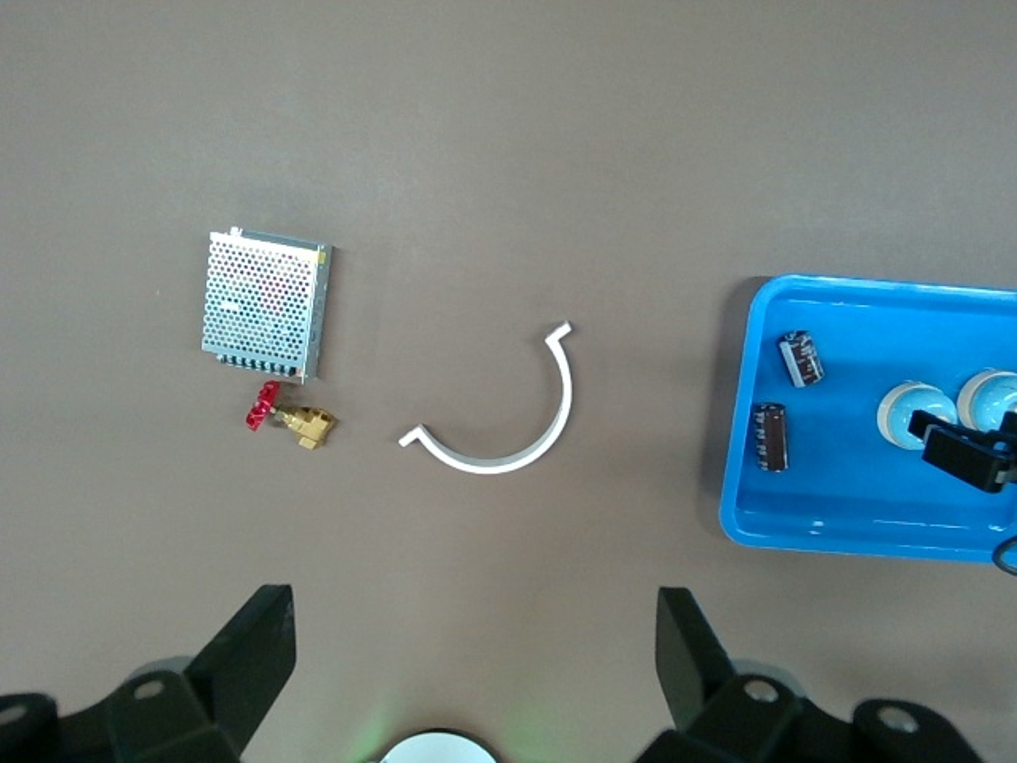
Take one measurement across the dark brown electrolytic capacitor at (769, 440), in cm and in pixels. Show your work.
True size ~ 6.7 cm
Edge pixels: (768, 402), (771, 471)
Size in pixels = sqrt((771 - 768)**2 + (471 - 402)**2) = 69 px
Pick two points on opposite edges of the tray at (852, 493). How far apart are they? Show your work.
True size ~ 26.2 cm
Edge pixels: (866, 553), (884, 282)
Size in pixels = sqrt((884 - 866)**2 + (553 - 282)**2) = 272 px
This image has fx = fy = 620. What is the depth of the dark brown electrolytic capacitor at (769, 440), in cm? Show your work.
Distance = focal length * true size / size in pixels = 620 * 6.7 / 69 = 60.2 cm
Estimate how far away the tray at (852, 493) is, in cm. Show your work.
Distance = focal length * true size / size in pixels = 620 * 26.2 / 272 = 59.7 cm
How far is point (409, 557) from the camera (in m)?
0.645
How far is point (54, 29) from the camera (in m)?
0.548
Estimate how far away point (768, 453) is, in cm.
59.0
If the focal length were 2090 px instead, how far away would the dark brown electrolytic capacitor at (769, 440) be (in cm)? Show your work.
Distance = focal length * true size / size in pixels = 2090 * 6.7 / 69 = 202.9 cm
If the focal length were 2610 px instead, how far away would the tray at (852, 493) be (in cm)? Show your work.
Distance = focal length * true size / size in pixels = 2610 * 26.2 / 272 = 251.4 cm
